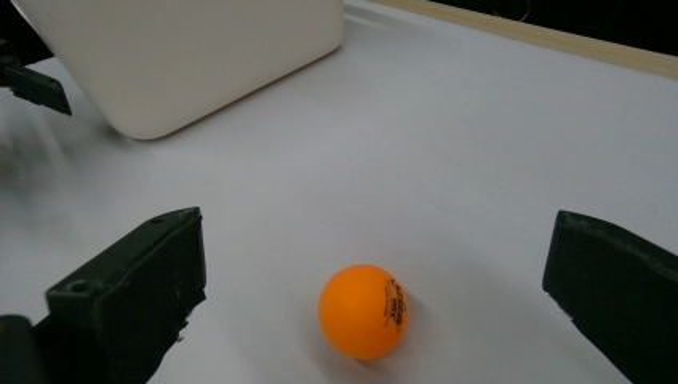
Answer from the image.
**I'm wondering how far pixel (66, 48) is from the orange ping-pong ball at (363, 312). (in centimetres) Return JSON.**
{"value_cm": 24.8}

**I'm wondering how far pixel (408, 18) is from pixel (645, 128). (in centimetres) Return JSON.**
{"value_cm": 27.7}

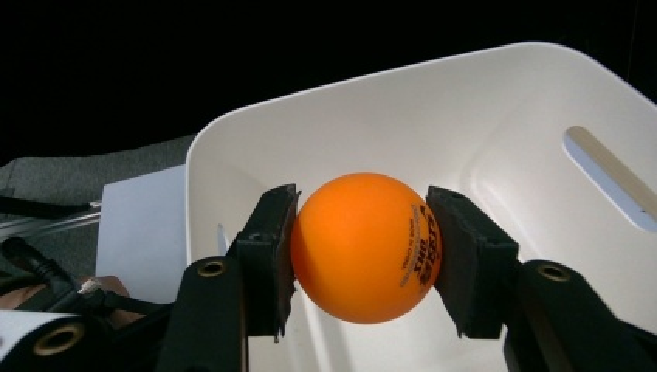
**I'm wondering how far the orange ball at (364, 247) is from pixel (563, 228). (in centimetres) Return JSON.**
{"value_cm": 25.4}

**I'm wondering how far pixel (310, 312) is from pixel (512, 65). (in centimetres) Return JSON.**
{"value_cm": 24.4}

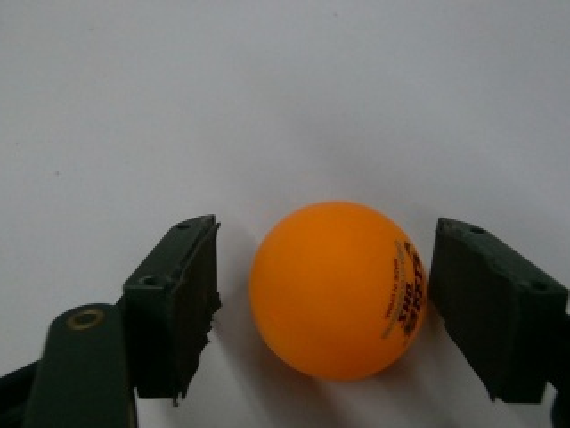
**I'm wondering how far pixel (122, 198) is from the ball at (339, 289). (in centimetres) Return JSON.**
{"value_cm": 8.5}

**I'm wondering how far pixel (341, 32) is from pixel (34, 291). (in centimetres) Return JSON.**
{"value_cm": 14.5}

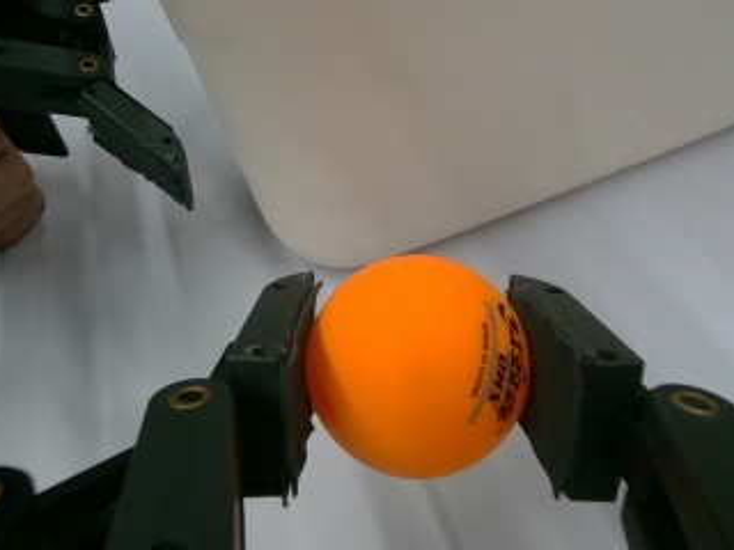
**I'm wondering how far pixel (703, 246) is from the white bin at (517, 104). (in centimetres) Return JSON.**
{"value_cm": 10.0}

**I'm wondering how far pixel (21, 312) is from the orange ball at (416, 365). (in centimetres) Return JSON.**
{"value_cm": 20.1}

